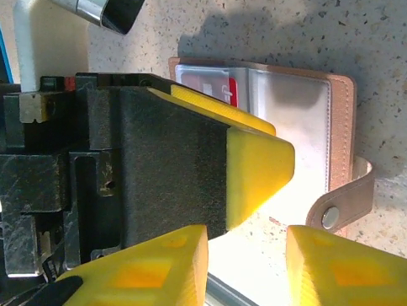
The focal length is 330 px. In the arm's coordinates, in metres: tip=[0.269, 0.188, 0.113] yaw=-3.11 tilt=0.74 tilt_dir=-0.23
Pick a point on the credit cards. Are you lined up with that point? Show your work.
Credit cards: pixel (220, 91)
Going straight down, the gripper lands at: (380, 141)
Offset right in the picture ≈ -0.100 m
Offset up in the picture ≈ 0.017 m
Picture right, in the arm's axes = (cos(yaw), sin(yaw)) = (cos(-3.11), sin(-3.11)) = (-1.000, -0.032)
Picture up, in the arm's axes = (-sin(yaw), cos(yaw)) = (0.032, -1.000)
Move = offset right × picture right + offset up × picture up = -0.100 × (-1.000, -0.032) + 0.017 × (0.032, -1.000) = (0.101, -0.014) m
New position = tip + move = (0.269, 0.188) + (0.101, -0.014) = (0.370, 0.174) m
Length of the move = √(0.101² + (-0.014)²) = 0.102 m
Lined up (within 0.02 m)? 0.102 ≥ 0.02, so no
